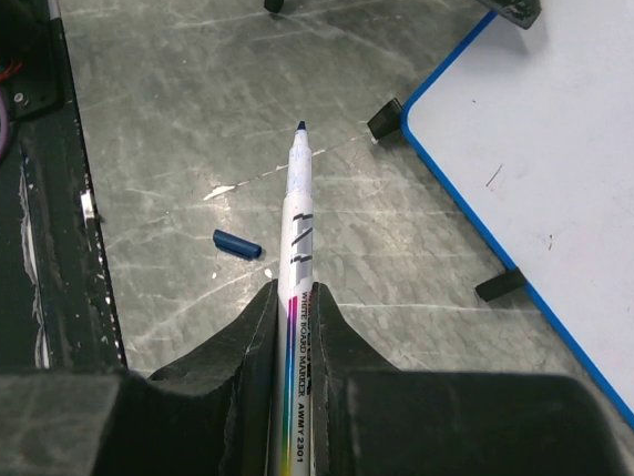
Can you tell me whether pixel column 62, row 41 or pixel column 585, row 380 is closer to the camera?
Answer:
pixel column 585, row 380
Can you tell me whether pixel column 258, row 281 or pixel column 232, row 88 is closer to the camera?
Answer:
pixel column 258, row 281
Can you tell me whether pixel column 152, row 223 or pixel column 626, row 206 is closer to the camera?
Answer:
pixel column 626, row 206
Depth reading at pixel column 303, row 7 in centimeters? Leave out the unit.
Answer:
42.3
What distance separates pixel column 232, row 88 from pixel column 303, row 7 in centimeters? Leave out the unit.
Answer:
10.8
